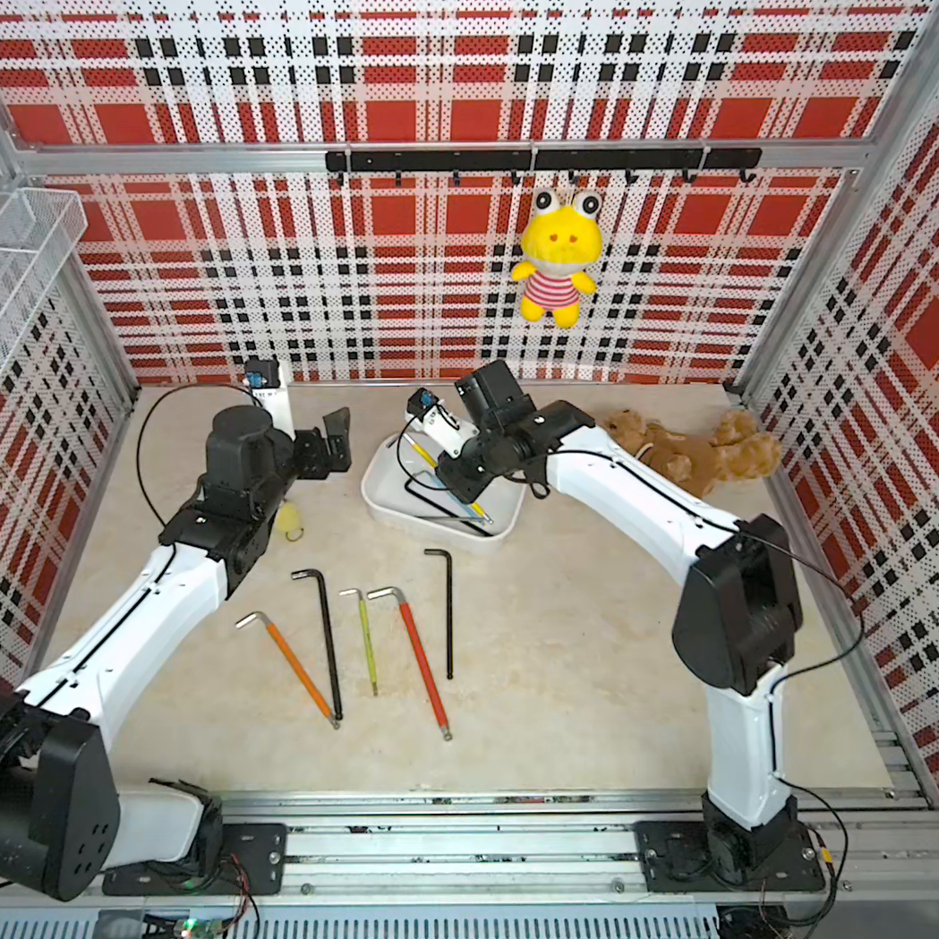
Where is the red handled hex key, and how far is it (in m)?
(419, 649), 0.910 m
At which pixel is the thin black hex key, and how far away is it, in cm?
(448, 661), 90.4 cm
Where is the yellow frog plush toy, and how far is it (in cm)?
(562, 236), 93.1 cm
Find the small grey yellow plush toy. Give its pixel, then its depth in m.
(291, 521), 1.025 m
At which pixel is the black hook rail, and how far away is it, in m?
(684, 160), 0.901 m
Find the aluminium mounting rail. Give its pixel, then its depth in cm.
(366, 876), 74.2 cm
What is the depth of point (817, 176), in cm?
96.2
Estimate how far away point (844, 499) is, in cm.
101.7
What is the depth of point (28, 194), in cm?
91.0
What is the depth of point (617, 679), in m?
0.905
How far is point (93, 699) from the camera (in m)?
0.442
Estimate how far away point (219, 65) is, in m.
0.838
